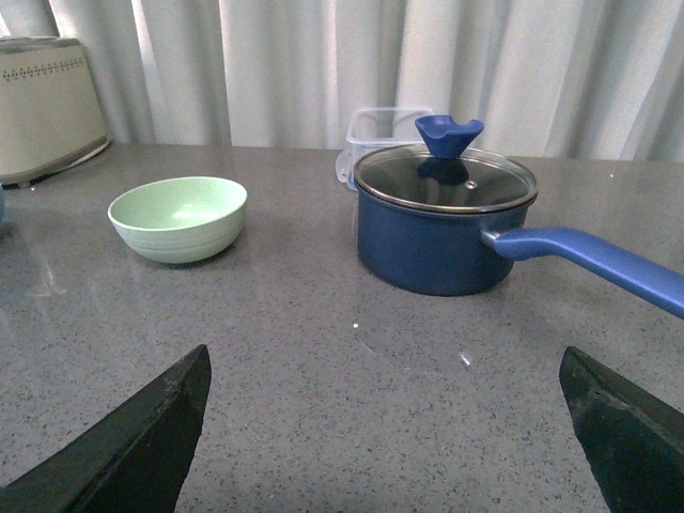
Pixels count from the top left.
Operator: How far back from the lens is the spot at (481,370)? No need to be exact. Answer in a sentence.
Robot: It's about 31 cm away.
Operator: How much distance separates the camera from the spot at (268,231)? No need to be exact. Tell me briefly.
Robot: 50 cm.
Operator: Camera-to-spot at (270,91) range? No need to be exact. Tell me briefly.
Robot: Roughly 74 cm.
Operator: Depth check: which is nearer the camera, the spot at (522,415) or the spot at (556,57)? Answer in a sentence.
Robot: It's the spot at (522,415).
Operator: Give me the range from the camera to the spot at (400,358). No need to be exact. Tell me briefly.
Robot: 32 cm from the camera.
